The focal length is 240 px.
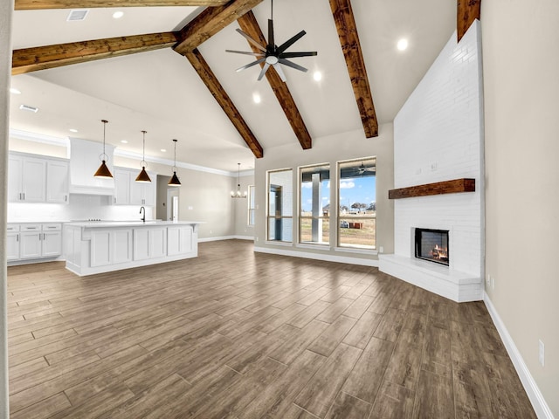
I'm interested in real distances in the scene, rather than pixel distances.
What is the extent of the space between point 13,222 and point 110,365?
19.9 feet

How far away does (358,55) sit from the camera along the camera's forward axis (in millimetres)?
4164

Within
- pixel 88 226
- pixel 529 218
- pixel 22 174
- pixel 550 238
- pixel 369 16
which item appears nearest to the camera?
pixel 550 238

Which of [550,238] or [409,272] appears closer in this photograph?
[550,238]

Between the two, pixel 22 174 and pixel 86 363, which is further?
pixel 22 174

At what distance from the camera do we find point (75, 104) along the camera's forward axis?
448cm

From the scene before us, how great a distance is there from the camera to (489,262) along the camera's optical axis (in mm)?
2943

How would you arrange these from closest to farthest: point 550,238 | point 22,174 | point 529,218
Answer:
1. point 550,238
2. point 529,218
3. point 22,174

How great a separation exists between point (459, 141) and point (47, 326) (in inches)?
224

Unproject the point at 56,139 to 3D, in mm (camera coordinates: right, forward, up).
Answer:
(-5865, 6234, 1848)

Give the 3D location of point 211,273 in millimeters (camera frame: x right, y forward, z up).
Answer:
(-1349, 4727, -1279)

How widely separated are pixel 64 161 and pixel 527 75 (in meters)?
8.59

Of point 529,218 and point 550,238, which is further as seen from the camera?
point 529,218

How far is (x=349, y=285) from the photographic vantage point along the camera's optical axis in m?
4.00

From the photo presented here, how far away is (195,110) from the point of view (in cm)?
572

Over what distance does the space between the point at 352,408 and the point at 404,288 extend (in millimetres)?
2784

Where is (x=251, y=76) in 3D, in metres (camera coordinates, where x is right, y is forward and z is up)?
(-0.61, 5.25, 2.95)

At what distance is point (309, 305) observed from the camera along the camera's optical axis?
122 inches

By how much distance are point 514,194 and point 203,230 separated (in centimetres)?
951

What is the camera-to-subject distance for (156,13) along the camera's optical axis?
3662 mm

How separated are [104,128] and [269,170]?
4.31 metres

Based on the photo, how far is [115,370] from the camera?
1.81 m

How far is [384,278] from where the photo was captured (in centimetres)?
442
